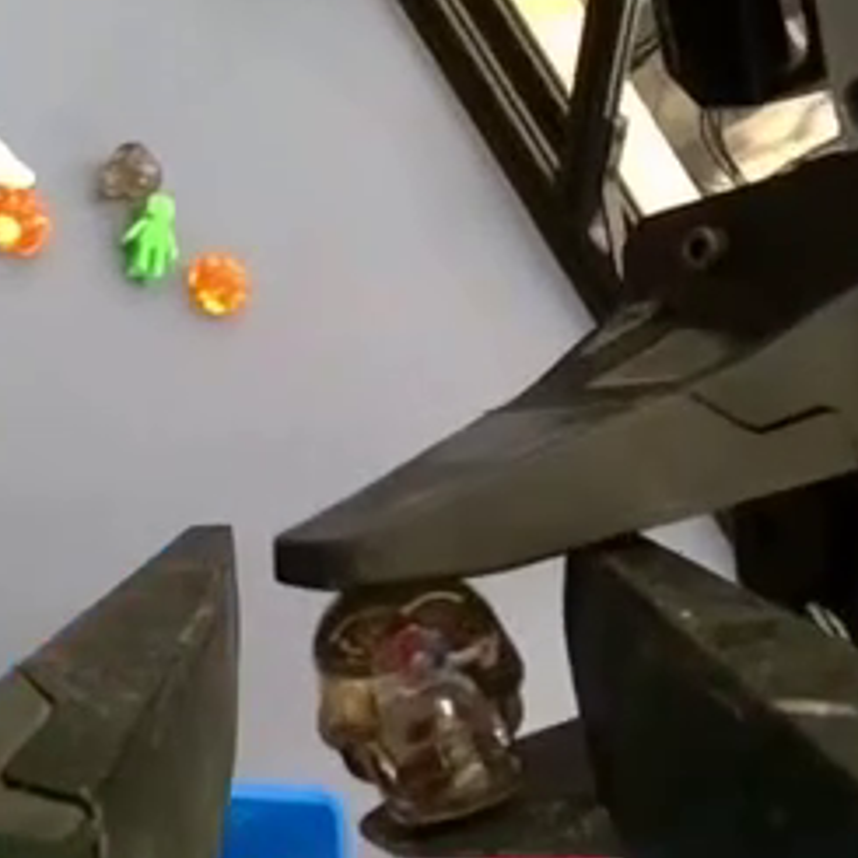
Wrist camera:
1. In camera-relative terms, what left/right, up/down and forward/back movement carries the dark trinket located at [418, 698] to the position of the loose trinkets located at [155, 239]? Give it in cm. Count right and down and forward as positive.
-5.6, -8.5, 32.1
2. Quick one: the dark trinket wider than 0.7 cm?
Yes
